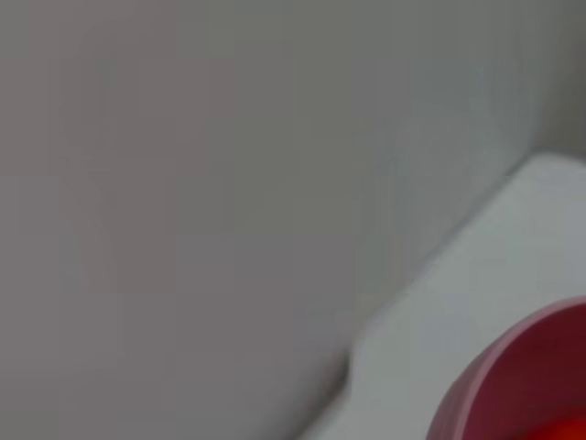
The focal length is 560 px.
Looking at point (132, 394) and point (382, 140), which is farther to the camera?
point (382, 140)

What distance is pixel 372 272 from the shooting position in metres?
0.49

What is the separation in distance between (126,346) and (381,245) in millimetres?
250

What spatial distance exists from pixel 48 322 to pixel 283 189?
0.17 meters

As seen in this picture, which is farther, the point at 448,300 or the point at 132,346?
the point at 448,300

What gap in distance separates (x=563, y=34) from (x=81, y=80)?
580 mm

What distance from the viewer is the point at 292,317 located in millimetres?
423

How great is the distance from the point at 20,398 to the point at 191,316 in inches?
4.06

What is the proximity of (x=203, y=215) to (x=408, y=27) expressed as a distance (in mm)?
214

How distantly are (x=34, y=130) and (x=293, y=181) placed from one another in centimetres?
17.6

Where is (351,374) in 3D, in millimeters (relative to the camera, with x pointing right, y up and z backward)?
(55, -130, -477)

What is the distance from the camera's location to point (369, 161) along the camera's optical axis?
436 millimetres

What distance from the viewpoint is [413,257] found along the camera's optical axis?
539mm

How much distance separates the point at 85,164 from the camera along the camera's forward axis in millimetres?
261

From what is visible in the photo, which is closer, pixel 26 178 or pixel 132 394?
pixel 26 178

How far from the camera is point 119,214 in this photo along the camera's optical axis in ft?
0.93

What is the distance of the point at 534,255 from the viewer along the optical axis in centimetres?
55.5

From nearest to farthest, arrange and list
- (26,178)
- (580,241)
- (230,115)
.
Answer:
(26,178)
(230,115)
(580,241)

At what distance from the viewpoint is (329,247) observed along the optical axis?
432 millimetres

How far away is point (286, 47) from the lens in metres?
0.33

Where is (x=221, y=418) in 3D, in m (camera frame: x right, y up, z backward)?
(-0.046, -0.138, -0.395)

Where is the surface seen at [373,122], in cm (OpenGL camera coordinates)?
(6.5, 7.5, -42.1)

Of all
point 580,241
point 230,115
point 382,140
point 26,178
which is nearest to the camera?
point 26,178
